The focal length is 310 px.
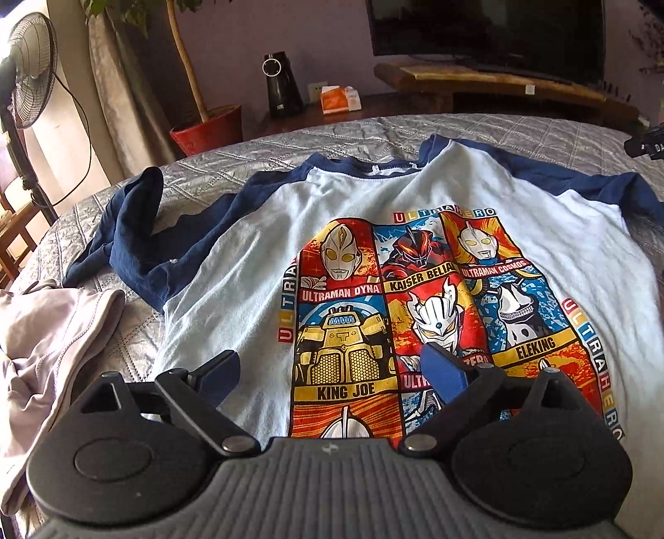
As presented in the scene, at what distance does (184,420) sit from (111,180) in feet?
3.503

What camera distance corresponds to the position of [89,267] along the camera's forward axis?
0.788 ft

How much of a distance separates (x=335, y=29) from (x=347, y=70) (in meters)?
0.171

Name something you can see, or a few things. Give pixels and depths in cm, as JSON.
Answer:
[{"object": "ribbed grey housing", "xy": [332, 489], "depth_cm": 4.7}, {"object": "light-blue shirt", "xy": [257, 265], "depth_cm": 20.3}]

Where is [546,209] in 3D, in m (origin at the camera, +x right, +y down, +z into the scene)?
(0.174, -0.058, 0.198)

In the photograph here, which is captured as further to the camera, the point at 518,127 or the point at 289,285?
the point at 518,127

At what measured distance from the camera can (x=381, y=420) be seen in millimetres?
122

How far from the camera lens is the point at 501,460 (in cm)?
4.8

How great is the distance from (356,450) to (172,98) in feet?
4.072

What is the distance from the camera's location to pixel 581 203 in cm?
18.9

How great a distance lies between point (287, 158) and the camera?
1.074 ft

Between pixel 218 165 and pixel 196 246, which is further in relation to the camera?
pixel 218 165

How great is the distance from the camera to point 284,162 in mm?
325

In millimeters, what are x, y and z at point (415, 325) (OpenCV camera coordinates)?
(43, 22, 151)

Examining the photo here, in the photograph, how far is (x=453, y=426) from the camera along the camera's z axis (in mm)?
65

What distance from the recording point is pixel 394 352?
0.470 ft

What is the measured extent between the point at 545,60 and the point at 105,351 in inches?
52.10

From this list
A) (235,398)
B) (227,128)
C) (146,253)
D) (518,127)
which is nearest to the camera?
(235,398)
